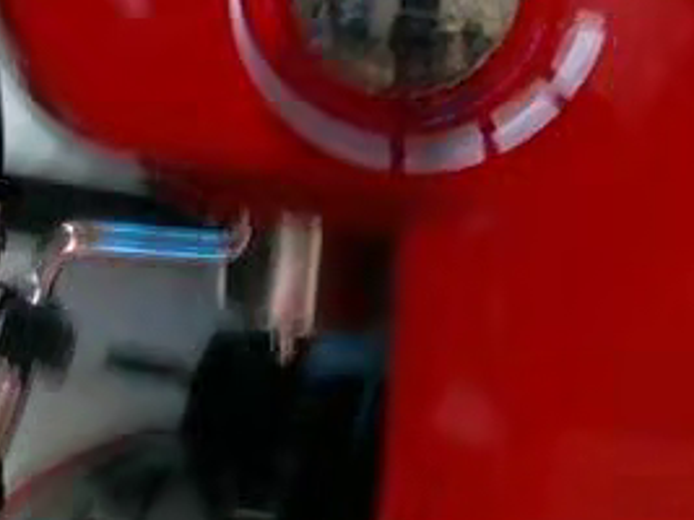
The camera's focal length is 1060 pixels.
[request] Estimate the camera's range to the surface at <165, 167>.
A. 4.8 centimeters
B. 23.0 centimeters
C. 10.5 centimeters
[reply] B
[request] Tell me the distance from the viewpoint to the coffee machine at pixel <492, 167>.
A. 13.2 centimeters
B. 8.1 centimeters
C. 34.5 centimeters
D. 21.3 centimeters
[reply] D
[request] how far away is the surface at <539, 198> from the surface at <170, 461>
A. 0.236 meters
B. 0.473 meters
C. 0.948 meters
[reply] A
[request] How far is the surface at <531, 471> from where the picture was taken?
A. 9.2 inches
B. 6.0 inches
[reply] A
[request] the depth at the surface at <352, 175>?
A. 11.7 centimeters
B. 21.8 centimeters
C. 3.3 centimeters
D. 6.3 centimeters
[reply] B
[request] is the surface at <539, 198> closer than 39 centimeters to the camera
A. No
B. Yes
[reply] B
